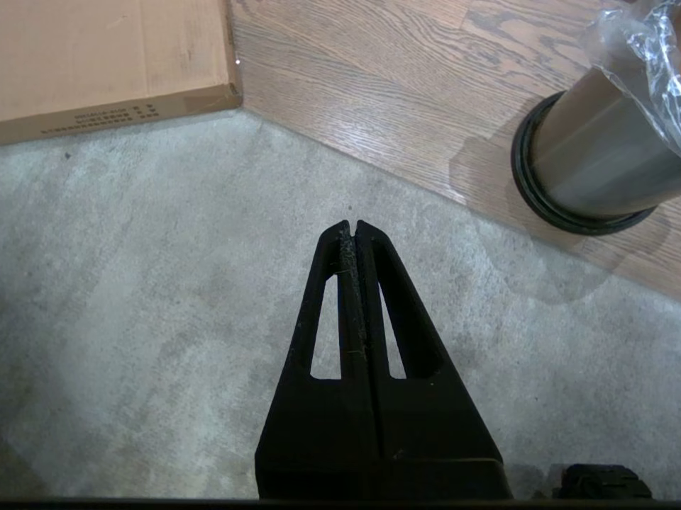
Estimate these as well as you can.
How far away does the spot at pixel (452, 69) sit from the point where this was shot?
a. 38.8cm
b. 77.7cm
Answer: b.
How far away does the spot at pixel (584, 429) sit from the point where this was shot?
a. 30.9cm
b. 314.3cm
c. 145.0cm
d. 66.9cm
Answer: d.
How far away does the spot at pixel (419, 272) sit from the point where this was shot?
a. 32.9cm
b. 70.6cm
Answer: b.
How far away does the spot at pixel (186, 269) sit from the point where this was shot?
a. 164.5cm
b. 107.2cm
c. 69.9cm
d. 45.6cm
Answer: c.
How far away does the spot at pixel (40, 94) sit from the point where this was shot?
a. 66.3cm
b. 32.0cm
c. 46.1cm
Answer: a.
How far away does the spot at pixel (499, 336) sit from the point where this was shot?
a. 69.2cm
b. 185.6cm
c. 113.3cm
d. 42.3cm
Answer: a.
